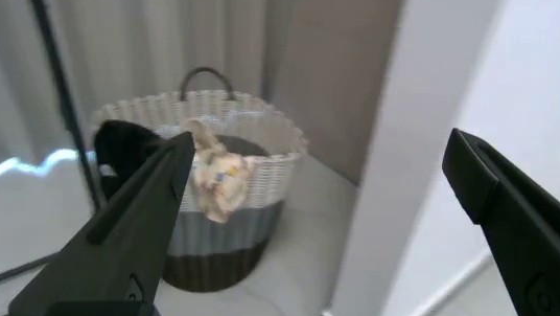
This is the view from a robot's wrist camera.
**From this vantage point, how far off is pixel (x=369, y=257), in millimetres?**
610mm

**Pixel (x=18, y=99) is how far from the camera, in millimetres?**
1257mm

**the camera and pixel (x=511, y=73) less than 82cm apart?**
yes

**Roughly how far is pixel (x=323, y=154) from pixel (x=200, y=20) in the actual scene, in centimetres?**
79.6cm

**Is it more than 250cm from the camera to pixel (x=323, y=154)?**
no

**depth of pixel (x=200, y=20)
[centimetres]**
142.2cm

